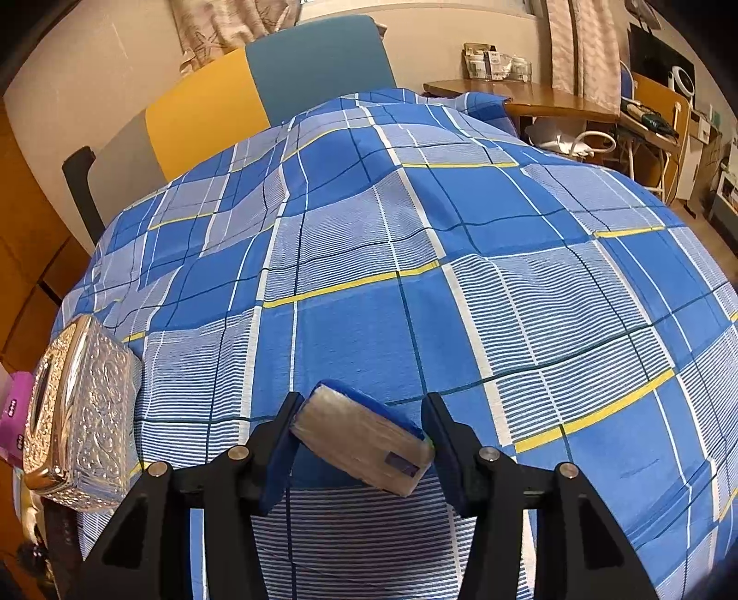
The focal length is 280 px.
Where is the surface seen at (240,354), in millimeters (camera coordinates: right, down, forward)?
(-107, 28, 232)

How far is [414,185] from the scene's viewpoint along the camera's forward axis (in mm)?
292

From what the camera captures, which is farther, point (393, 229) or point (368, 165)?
point (368, 165)

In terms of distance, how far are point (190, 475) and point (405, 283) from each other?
0.206 meters

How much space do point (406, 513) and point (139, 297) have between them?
0.450 meters

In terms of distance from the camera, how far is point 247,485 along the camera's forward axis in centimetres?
6.3

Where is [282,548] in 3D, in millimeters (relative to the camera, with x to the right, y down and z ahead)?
(-49, 141, 130)

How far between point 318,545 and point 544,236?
314mm

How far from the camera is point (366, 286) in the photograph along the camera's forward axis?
243 mm

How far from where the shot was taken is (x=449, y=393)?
17.2 cm

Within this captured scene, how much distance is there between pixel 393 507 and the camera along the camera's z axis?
0.137 m

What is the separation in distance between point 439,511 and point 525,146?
56.0 cm

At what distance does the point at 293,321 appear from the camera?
0.241 meters

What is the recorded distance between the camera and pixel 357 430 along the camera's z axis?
0.317ft

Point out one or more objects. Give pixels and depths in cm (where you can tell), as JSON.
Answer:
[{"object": "bedspread", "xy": [461, 277], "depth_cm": 22.0}, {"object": "silver embossed tissue box", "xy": [79, 416]}, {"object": "wooden desk", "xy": [531, 99]}, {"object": "blue-backed sponge pack", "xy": [362, 439], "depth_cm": 9.5}, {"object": "pink pack", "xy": [14, 416]}]

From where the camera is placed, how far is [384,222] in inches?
11.37

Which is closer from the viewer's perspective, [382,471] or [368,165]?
[382,471]

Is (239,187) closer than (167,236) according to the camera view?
No
